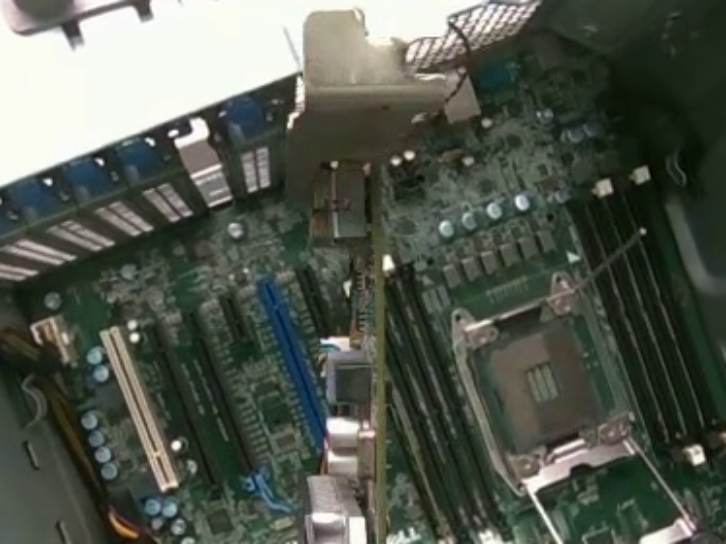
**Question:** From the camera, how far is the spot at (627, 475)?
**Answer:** approximately 15.8 inches

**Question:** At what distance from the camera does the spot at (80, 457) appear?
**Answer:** approximately 14.4 inches

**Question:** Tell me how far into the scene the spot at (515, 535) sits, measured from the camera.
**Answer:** approximately 15.4 inches

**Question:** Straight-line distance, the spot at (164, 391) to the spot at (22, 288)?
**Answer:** approximately 3.5 inches

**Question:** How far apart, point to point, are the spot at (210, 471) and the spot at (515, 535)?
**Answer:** approximately 6.4 inches

